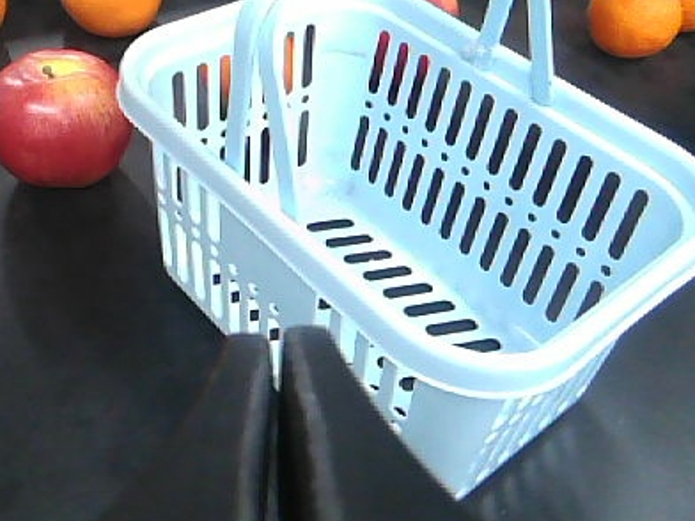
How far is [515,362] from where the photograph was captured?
331 mm

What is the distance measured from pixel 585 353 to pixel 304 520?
0.896ft

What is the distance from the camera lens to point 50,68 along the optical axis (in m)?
0.54

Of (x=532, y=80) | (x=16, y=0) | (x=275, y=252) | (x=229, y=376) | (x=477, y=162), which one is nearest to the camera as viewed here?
(x=229, y=376)

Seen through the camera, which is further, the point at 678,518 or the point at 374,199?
the point at 374,199

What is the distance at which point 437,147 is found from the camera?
535 millimetres

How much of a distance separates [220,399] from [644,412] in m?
0.46

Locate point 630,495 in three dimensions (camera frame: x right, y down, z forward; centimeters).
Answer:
(14.2, 11.8, 47.4)

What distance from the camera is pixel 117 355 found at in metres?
0.49

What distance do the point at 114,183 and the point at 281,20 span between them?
294mm

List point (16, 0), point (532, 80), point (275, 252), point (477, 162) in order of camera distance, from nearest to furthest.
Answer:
point (275, 252)
point (532, 80)
point (477, 162)
point (16, 0)

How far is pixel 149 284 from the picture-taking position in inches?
20.87

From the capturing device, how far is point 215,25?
472mm

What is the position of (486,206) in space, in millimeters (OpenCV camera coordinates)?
(82, -32, 526)

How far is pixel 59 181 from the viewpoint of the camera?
0.55 m

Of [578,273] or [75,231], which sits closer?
[578,273]

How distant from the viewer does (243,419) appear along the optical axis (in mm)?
91

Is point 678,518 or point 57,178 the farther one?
point 57,178

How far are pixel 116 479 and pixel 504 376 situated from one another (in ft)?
0.70

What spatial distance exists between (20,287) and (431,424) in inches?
10.57

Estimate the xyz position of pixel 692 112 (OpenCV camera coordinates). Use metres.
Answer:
(0.284, -0.124, 0.744)

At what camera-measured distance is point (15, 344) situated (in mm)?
485

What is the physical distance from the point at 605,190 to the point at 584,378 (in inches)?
6.95
